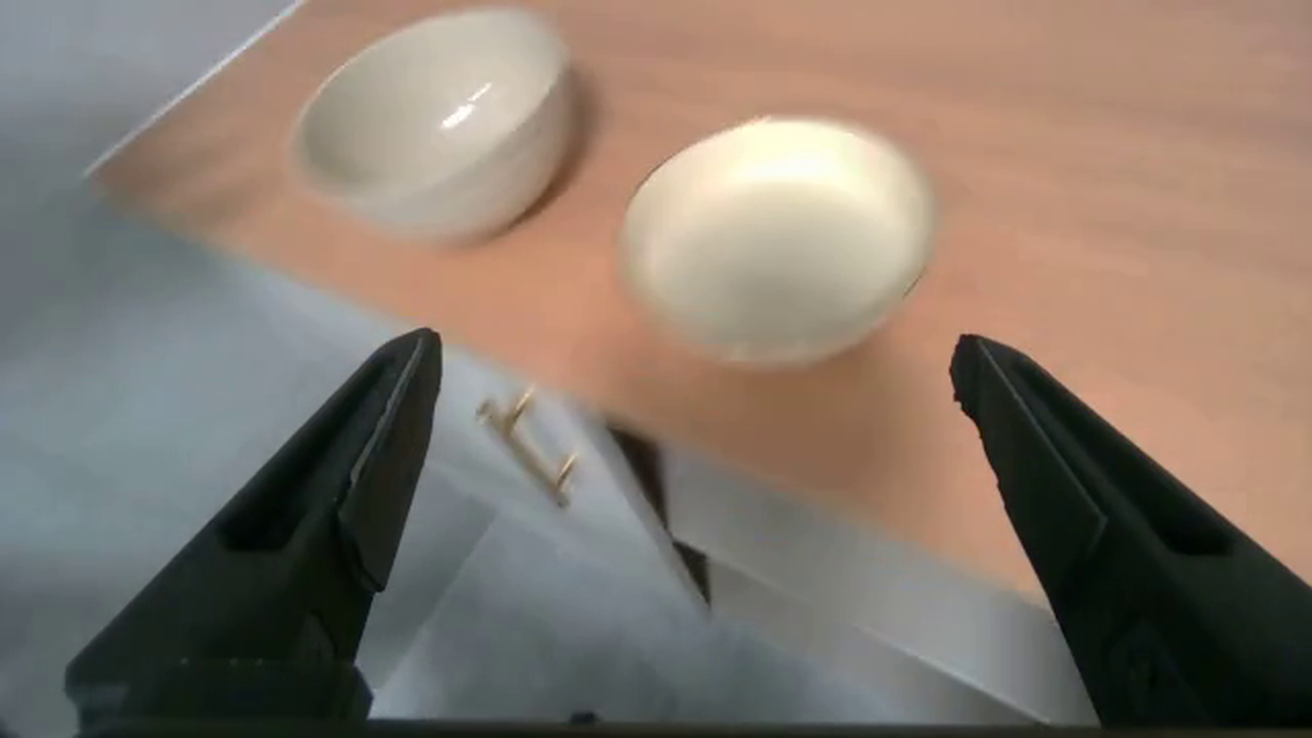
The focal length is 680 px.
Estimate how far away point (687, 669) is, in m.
0.952
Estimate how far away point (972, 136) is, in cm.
35.1
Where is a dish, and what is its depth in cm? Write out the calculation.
Pixel: (777, 236)
Endpoints: (622, 240), (931, 240)
Span in pixels = 931 - 622 = 309 px
True span ≈ 14.0 cm
Distance = focal length * true span / span in pixels = 680 * 14.0 / 309 = 30.8 cm
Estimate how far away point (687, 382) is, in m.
0.285
